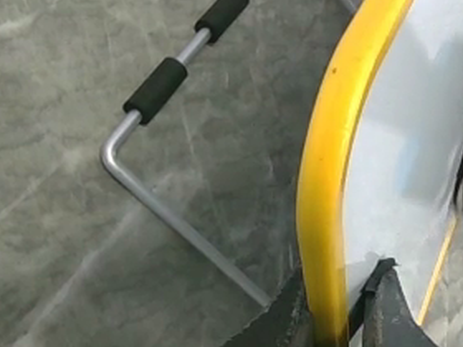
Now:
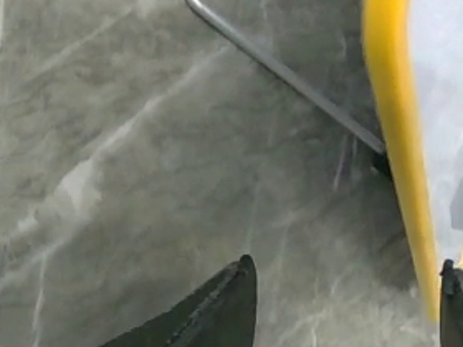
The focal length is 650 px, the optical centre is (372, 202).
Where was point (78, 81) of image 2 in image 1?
[8, 252]
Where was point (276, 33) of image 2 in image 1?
[205, 165]
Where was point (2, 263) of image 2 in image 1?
out of view
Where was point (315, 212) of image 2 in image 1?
hidden
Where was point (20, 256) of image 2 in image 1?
out of view
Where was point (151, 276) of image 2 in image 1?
out of view
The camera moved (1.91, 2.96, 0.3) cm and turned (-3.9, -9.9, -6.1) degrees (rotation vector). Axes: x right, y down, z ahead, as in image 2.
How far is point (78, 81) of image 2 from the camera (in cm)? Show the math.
Same point in image 1: (8, 252)
Lens distortion: small
Without the rotation = (8, 252) rotated by (3.9, 9.9, 6.1) degrees = (143, 175)
Shift in y = 175 − 81 = 94 px
Pixels from centre = 175 − 202 = -27 px
Depth = (focal length × move down − pixels from centre × move ahead) ÷ shift = (650 × 2.96 − (-27) × 0.3) ÷ 94 = (1924 − (-8.1)) ÷ 94 = 1932.1 ÷ 94 = 20.6 cm
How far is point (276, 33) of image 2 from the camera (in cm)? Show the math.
Same point in image 1: (205, 165)
Lens distortion: small
Without the rotation = (205, 165) rotated by (3.9, 9.9, 6.1) degrees = (327, 111)
Shift in y = 111 − 33 = 78 px
Pixels from centre = 111 − 202 = -91 px
Depth = (focal length × move down − pixels from centre × move ahead) ÷ shift = (650 × 2.96 − (-91) × 0.3) ÷ 78 = (1924 − (-27.3)) ÷ 78 = 1951.3 ÷ 78 = 25.0 cm
